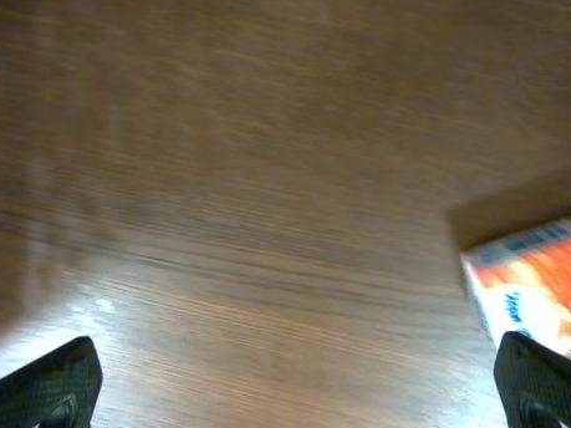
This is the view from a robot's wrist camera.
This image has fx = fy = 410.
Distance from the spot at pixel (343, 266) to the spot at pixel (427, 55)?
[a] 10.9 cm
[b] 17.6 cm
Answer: a
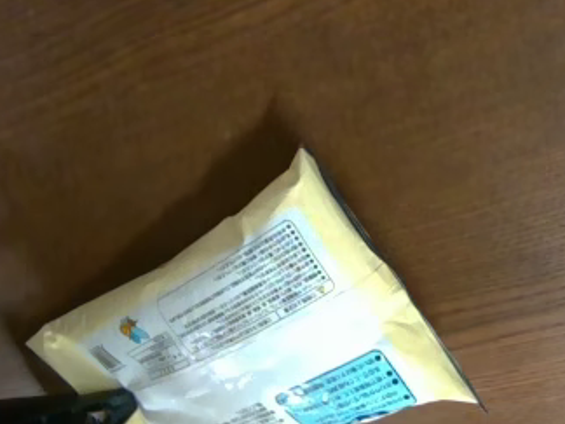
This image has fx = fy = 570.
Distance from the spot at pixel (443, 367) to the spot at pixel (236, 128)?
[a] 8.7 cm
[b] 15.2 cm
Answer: b
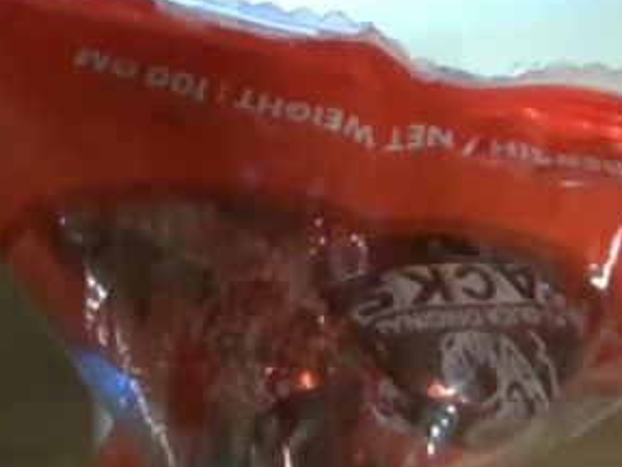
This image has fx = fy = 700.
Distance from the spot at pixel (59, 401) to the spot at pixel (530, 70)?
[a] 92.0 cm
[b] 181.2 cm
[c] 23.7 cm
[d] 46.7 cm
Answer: c
